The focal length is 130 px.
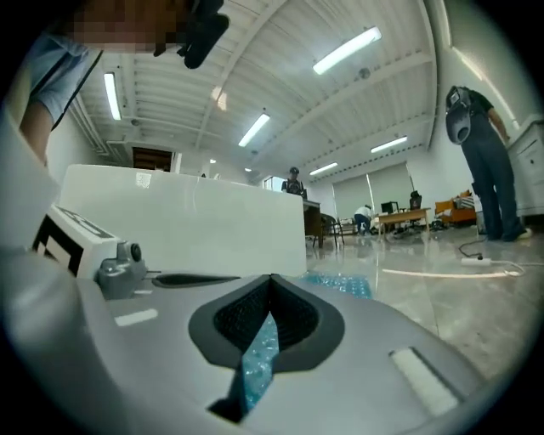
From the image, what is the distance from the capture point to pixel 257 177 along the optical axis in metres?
4.874

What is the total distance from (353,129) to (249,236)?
400.6 cm

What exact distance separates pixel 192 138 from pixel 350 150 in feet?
16.072

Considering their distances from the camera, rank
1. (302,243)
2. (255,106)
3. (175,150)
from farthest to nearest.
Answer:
(175,150)
(255,106)
(302,243)

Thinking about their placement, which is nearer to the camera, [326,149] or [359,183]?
[326,149]

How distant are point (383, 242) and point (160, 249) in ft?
8.887

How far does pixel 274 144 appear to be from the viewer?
10.972 ft

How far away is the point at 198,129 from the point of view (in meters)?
2.641

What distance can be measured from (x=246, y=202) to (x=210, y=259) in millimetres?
324

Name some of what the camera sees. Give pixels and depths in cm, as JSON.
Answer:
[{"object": "tub", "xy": [187, 221], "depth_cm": 47.2}, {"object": "mat", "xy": [340, 283], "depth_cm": 60.9}]

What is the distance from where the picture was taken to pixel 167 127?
2.335 meters

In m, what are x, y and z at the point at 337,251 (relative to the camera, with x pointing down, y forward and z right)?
(0.540, 1.567, 0.873)

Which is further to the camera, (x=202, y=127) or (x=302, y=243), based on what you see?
(x=202, y=127)

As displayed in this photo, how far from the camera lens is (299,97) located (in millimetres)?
2039

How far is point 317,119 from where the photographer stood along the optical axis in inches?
104.23

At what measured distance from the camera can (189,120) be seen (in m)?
2.356

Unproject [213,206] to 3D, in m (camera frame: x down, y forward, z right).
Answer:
(-0.025, 0.550, -0.266)

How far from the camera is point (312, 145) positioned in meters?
3.658
